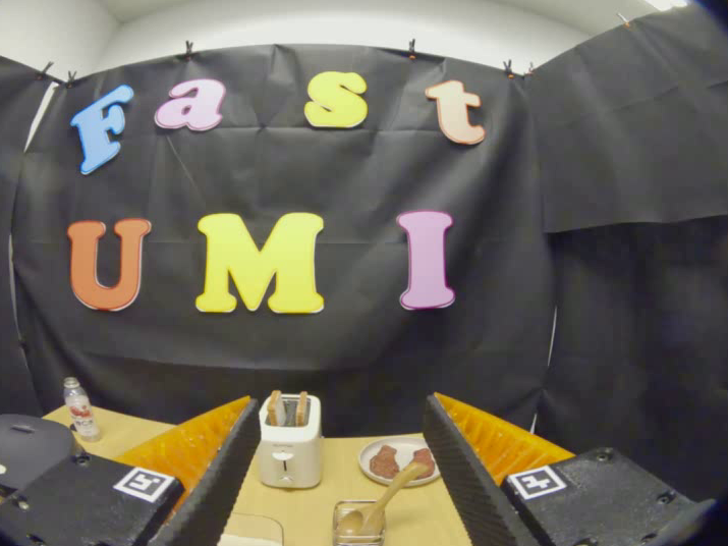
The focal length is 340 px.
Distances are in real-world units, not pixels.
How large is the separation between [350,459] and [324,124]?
105.0 cm

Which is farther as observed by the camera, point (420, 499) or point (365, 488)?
point (365, 488)

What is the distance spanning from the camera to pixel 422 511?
1.450ft

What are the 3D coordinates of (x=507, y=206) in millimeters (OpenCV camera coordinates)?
(480, -249, 1000)

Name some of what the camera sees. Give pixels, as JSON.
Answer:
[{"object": "holder", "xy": [358, 528]}]

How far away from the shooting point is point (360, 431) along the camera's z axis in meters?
0.908

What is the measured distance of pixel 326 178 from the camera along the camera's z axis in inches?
36.40

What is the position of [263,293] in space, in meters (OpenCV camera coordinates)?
(-0.282, 0.067, 0.889)

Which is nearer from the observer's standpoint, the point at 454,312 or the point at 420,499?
the point at 420,499

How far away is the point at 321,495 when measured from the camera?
50.4cm

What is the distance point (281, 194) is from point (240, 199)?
0.397 ft

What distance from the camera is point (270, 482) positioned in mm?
498

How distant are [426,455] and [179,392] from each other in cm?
71.8

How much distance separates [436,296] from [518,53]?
1311 millimetres

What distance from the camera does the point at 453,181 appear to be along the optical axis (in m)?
0.976

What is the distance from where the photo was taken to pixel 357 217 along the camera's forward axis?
36.96 inches

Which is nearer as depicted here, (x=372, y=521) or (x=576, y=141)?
(x=372, y=521)

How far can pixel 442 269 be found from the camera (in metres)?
0.960
